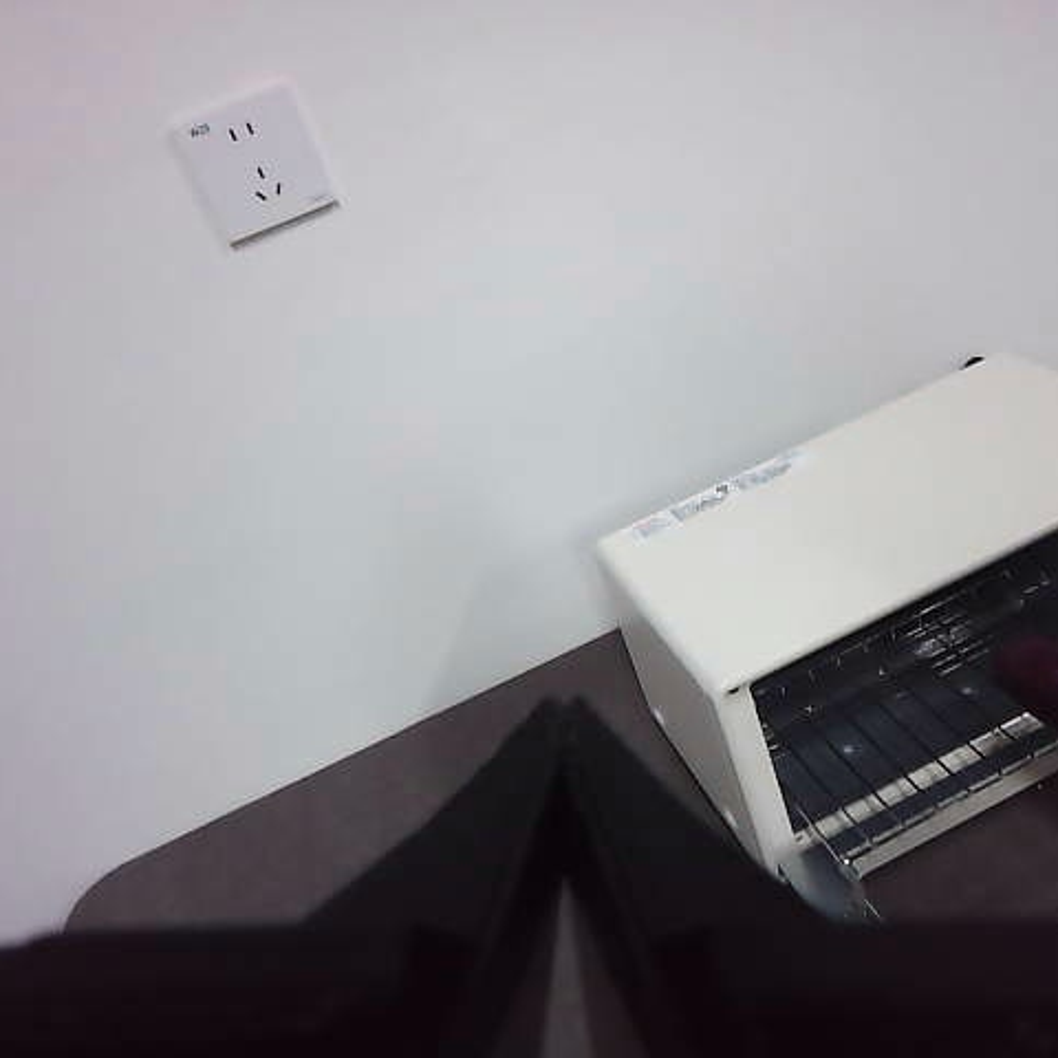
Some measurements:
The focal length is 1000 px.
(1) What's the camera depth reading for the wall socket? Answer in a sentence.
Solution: From the lens, the wall socket is about 72.0 cm away.
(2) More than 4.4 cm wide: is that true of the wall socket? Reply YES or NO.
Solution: YES.
